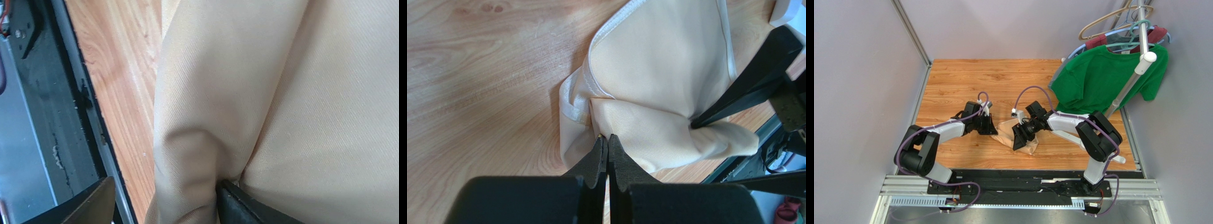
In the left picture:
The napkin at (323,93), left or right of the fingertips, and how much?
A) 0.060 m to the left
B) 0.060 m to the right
B)
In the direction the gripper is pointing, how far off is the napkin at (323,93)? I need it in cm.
0.6 cm
